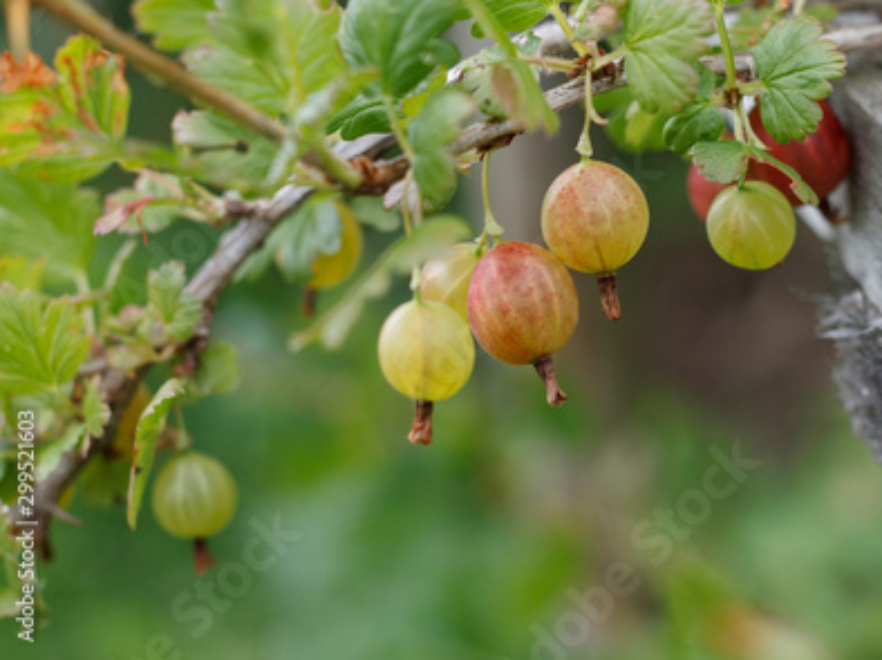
Query: How far is the berry stem at 491,218 away from the gooseberry at 524,307? Give it in mm. Roughly is fine. Tell me briefly.
Result: The distance of the berry stem at 491,218 from the gooseberry at 524,307 is about 17 mm.
Query: Give your best guess for how wide the gooseberry at 524,307 is. Give it in mm. Roughly is fine. Tell me briefly.
Result: From the image, the width of the gooseberry at 524,307 is estimated at 15 mm.
Query: Let me know the length of the berry stem at 491,218. Give it in mm. Roughly is fine. Tell me briefly.
Result: The actual length of the berry stem at 491,218 is close to 14 mm.
Query: In the real world, how long is the gooseberry at 524,307? Give it in mm. Roughly is fine. Tell me briefly.
Result: Judging from the image, the gooseberry at 524,307 is about 24 mm long.
